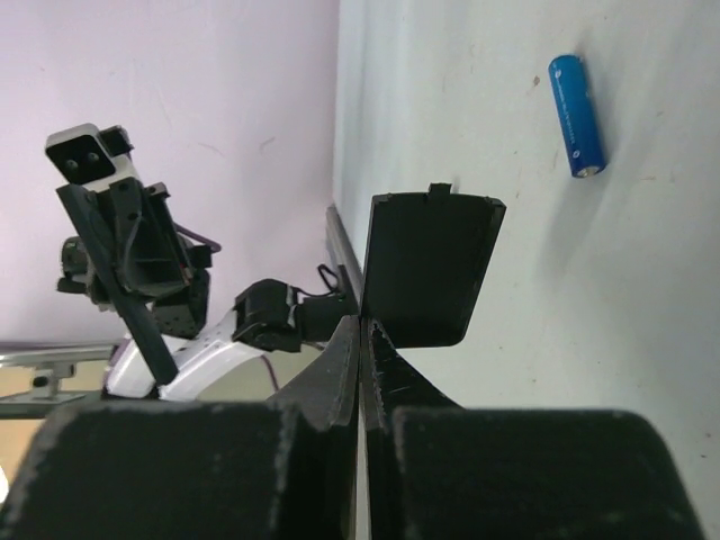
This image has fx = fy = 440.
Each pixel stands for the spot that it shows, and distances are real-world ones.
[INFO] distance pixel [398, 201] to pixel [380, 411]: 7 centimeters
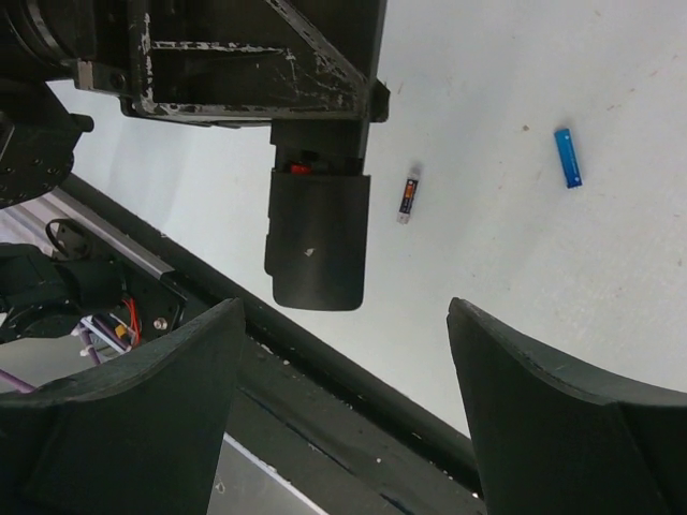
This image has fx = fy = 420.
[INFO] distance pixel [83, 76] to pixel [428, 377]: 33 centimeters
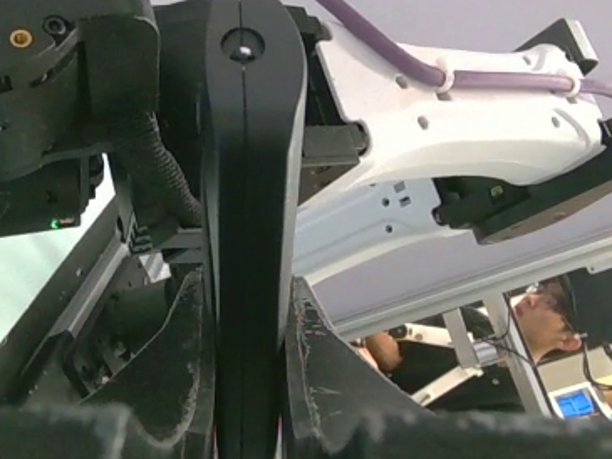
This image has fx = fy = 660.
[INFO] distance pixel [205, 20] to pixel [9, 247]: 35 centimeters
